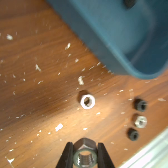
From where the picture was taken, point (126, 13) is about 19.3 cm away.
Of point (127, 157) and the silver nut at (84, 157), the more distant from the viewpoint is point (127, 157).
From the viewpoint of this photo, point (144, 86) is 21.6 cm away.
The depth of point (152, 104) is 22.6 cm.
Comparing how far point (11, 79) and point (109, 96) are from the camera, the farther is point (109, 96).
